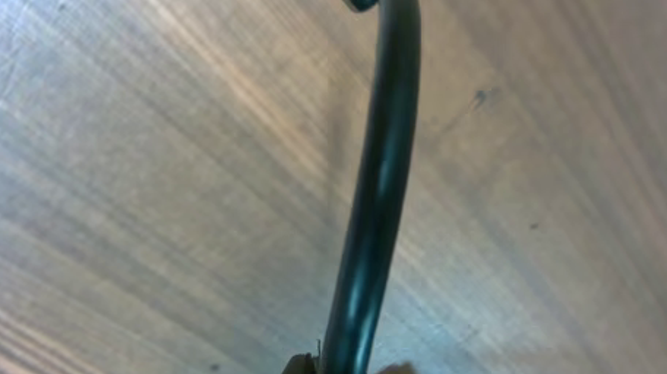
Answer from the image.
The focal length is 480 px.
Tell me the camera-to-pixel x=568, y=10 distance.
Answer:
23.9 cm
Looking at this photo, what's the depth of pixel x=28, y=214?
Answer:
17.6 cm
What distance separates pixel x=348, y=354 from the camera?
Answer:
6.7 cm
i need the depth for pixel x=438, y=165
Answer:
23.2 cm
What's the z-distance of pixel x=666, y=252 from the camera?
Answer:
30.5 cm
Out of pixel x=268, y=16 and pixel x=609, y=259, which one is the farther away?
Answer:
pixel x=609, y=259
